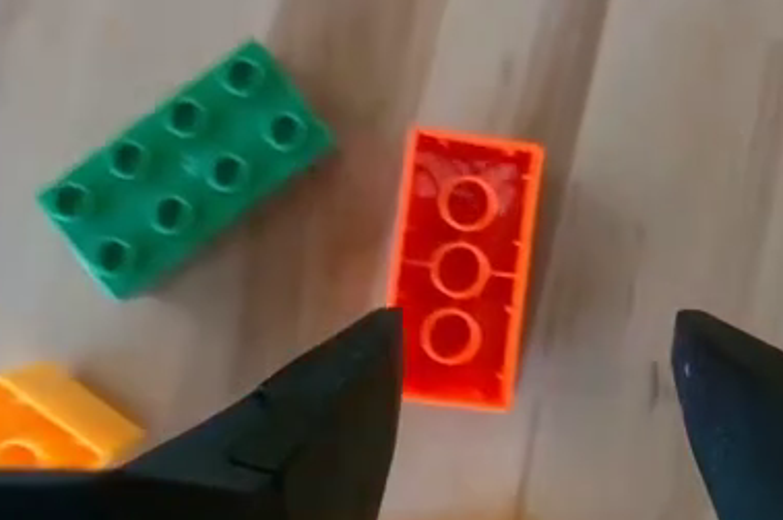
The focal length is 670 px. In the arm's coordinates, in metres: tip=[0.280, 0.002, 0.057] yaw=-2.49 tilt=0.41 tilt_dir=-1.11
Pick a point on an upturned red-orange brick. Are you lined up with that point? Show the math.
Upturned red-orange brick: at (463, 269)
Going straight down, the gripper lands at: (517, 319)
Gap right in the picture ≈ -0.012 m
Gap up in the picture ≈ 0.012 m
Picture right, in the arm's axes = (cos(yaw), sin(yaw)) = (cos(-2.49), sin(-2.49)) = (-0.795, -0.606)
Picture up, in the arm's axes = (-sin(yaw), cos(yaw)) = (0.606, -0.795)
Move = gap right × picture right + gap up × picture up = -0.012 × (-0.795, -0.606) + 0.012 × (0.606, -0.795) = (0.017, -0.002) m
Goal = tip + move = (0.280, 0.002) + (0.017, -0.002) = (0.297, 0.000) m
Distance to move = √(0.017² + (-0.002)²) = 0.017 m
Lined up (within 0.02 m)? 0.017 < 0.02, so yes
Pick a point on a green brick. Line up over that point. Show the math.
Green brick: at (184, 166)
Going straight down, the gripper lands at: (517, 319)
Gap right in the picture ≈ -0.076 m
Gap up in the picture ≈ 0.037 m
Picture right, in the arm's axes = (cos(yaw), sin(yaw)) = (cos(-2.49), sin(-2.49)) = (-0.795, -0.606)
Picture up, in the arm's axes = (-sin(yaw), cos(yaw)) = (0.606, -0.795)
Move = gap right × picture right + gap up × picture up = -0.076 × (-0.795, -0.606) + 0.037 × (0.606, -0.795) = (0.083, 0.017) m
Goal = tip + move = (0.280, 0.002) + (0.083, 0.017) = (0.363, 0.019) m
Distance to move = √(0.083² + 0.017²) = 0.085 m
Lined up before the move (within 0.02 m)? 0.085 ≥ 0.02, so no
